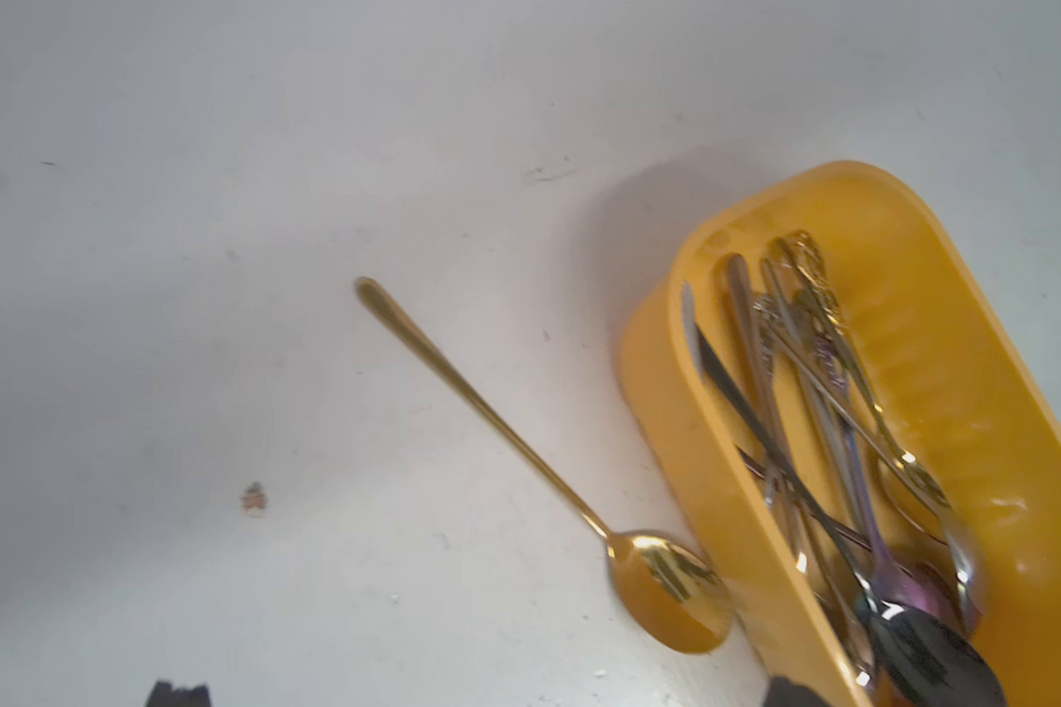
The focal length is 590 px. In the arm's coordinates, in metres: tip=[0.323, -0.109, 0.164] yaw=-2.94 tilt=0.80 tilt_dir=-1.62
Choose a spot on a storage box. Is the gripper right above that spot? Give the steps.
Storage box: at (1026, 439)
Spot straight below the gripper: (359, 617)
Error right in the image: about 0.305 m
Error up in the image: about 0.073 m
Image right, in the arm's axes = (cos(yaw), sin(yaw)) = (cos(-2.94), sin(-2.94)) = (-0.980, -0.200)
Image up, in the arm's axes = (-sin(yaw), cos(yaw)) = (0.200, -0.980)
Move = error right * image right + error up * image up = 0.305 * (-0.980, -0.200) + 0.073 * (0.200, -0.980) = (-0.284, -0.133) m
New position = tip + move = (0.323, -0.109) + (-0.284, -0.133) = (0.039, -0.242) m
Length of the move = sqrt((-0.284)^2 + (-0.133)^2) = 0.314 m
Lined up (within 0.02 m)? 0.314 >= 0.02, so no
